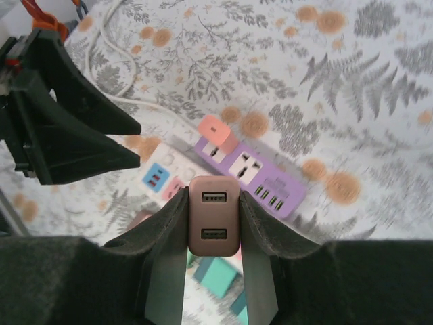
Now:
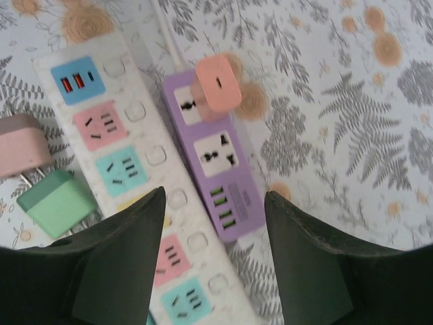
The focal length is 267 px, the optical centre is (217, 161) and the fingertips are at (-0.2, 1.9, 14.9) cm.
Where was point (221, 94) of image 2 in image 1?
[218, 134]
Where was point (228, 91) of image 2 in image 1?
[220, 129]
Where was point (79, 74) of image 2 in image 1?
[154, 174]
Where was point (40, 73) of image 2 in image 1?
[139, 185]
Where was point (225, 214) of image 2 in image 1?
[274, 200]
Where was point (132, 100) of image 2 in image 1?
[184, 169]
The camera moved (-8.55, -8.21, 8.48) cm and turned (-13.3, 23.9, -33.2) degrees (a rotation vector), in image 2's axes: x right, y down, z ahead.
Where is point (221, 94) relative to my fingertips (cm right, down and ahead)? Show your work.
In image 1: (218, 134)
Lens distortion: small
Corrected for the turn = (218, 134) rotated by (13.3, -23.9, 33.2) degrees = (140, 38)
Disparity in x = 140 − 221 = -81 px
Pixels from centre = 140 − 217 = -77 px
Depth = (focal length × move right − pixels from centre × move ahead) ÷ disparity = (267 × (-8.55) − (-77) × 8.48) ÷ (-81) = (-2282.85 − (-652.96)) ÷ (-81) = -1629.89 ÷ (-81) = 20.1 cm
Right of the camera = (x − centre x) × depth ÷ focal length = (221 − 217) × 20.1 ÷ 267 = 0.3 cm
Down from the camera = (y − centre y) × depth ÷ focal length = (94 − 161) × 20.1 ÷ 267 = -5.0 cm
Offset = (right, down, depth) − fingertips = (0.3, -5.0, 20.1) − (-0.2, 1.9, 14.9) = (0.5, -6.9, 5.2) cm
Between the fingers? no
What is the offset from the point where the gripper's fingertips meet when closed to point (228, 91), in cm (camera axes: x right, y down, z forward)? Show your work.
In image 1: (220, 129)
Lens distortion: small
Corrected for the turn = (220, 129) rotated by (13.3, -23.9, 33.2) degrees = (145, 35)
Disparity in x = 145 − 228 = -83 px
Pixels from centre = 145 − 217 = -72 px
Depth = (focal length × move right − pixels from centre × move ahead) ÷ disparity = (267 × (-8.55) − (-72) × 8.48) ÷ (-83) = (-2282.85 − (-610.56)) ÷ (-83) = -1672.29 ÷ (-83) = 20.1 cm
Right of the camera = (x − centre x) × depth ÷ focal length = (228 − 217) × 20.1 ÷ 267 = 0.8 cm
Down from the camera = (y − centre y) × depth ÷ focal length = (91 − 161) × 20.1 ÷ 267 = -5.3 cm
Offset = (right, down, depth) − fingertips = (0.8, -5.3, 20.1) − (-0.2, 1.9, 14.9) = (1.0, -7.2, 5.2) cm
Between the fingers? no
